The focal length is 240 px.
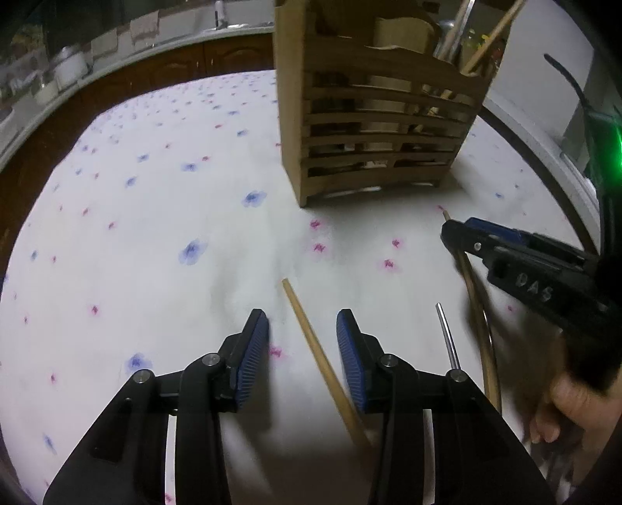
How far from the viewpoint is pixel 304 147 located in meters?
0.127

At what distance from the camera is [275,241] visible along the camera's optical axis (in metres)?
0.151

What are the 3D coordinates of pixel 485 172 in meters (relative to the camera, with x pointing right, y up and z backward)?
(0.229, 0.102, -0.217)

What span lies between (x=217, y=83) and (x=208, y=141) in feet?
0.718

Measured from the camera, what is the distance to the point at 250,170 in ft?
0.614

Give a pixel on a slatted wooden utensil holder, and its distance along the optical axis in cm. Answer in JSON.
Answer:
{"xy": [373, 128], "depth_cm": 12.6}

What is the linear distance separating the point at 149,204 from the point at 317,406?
0.185m

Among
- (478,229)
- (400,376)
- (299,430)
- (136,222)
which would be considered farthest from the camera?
(136,222)

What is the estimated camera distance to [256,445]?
0.291 feet

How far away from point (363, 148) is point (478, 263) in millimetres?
125

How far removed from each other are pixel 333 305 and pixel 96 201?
0.233m

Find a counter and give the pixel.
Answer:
[117, 66]

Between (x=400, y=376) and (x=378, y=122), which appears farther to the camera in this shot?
(x=378, y=122)

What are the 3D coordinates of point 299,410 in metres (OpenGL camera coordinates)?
(0.000, -0.076, -0.100)

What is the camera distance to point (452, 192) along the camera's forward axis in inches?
7.44

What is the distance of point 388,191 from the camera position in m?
0.182

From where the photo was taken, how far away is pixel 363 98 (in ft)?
0.345

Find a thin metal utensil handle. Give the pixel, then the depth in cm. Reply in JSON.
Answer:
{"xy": [447, 334], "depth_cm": 12.1}

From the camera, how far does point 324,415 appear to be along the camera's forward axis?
9.9 cm

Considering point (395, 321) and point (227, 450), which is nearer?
point (227, 450)

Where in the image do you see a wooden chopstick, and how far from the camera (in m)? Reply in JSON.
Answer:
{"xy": [311, 338], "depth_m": 0.120}
